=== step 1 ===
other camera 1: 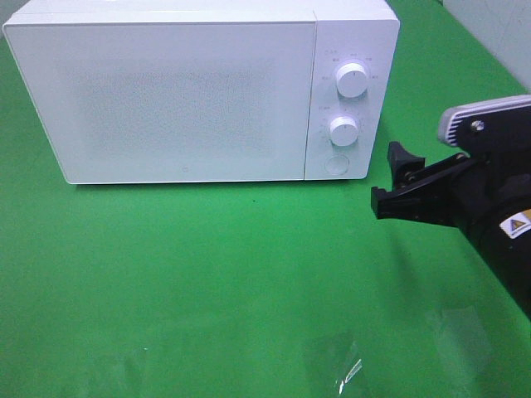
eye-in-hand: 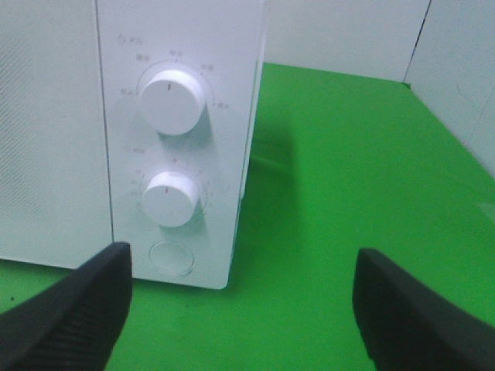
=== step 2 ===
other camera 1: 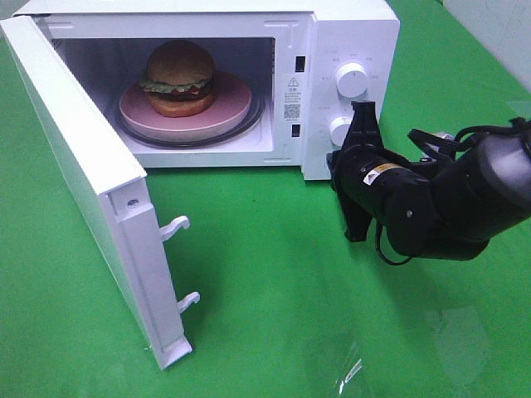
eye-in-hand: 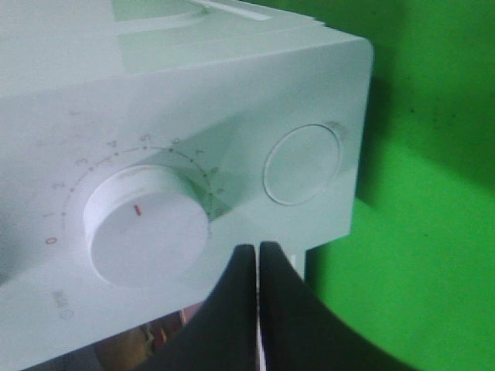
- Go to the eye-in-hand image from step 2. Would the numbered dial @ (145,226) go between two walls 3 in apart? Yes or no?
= Yes
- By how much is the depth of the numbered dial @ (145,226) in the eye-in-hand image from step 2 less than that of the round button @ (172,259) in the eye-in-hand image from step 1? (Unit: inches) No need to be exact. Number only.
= 8
